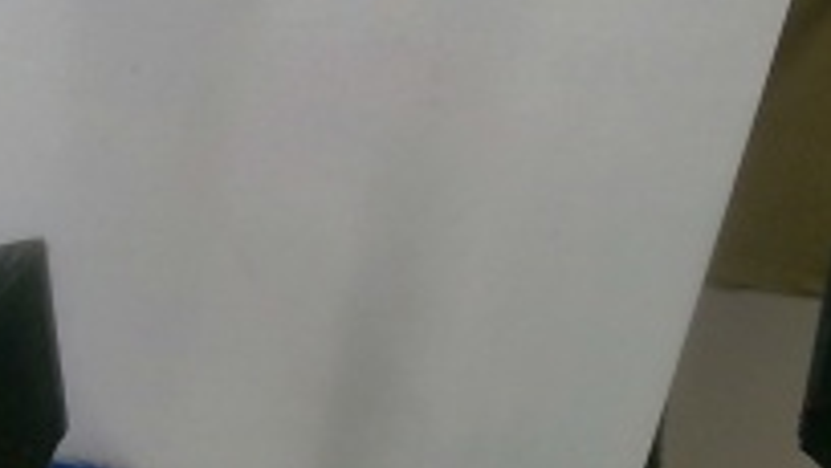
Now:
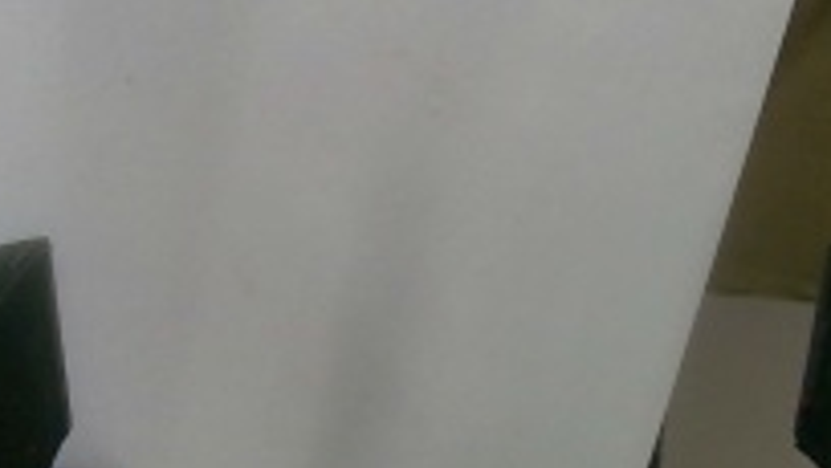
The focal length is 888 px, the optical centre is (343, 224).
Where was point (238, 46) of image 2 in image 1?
[242, 35]
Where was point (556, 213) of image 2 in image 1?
[557, 202]
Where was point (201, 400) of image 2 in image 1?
[204, 387]
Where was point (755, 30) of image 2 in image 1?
[755, 20]
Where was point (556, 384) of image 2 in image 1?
[556, 372]
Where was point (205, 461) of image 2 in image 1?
[208, 448]
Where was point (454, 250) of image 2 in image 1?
[455, 238]
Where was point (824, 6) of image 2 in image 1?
[825, 1]
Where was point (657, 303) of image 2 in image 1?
[658, 291]
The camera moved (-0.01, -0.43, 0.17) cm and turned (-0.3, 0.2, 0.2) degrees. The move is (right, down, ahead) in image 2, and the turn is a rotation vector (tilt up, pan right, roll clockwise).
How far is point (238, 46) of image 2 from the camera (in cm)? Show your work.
Match in image 1: (242, 35)
Lens distortion: small
Corrected for the turn = (242, 35) rotated by (0.3, -0.2, -0.2) degrees = (238, 30)
Disparity in y = 30 - 46 = -16 px
Pixels from centre = 30 - 224 = -194 px
Depth = (focal length · move down - pixels from centre · move ahead) / disparity = (888 · (-0.43) - (-194) · 0.17) / (-16) = (-381.84 - (-32.98)) / (-16) = -348.86 / (-16) = 21.8 cm
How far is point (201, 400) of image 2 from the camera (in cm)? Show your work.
Match in image 1: (204, 387)
Lens distortion: small
Corrected for the turn = (204, 387) rotated by (0.3, -0.2, -0.2) degrees = (202, 383)
Disparity in y = 383 - 400 = -17 px
Pixels from centre = 383 - 224 = 159 px
Depth = (focal length · move down - pixels from centre · move ahead) / disparity = (888 · (-0.43) - 159 · 0.17) / (-17) = (-381.84 - 27.03) / (-17) = -408.87 / (-17) = 24.1 cm
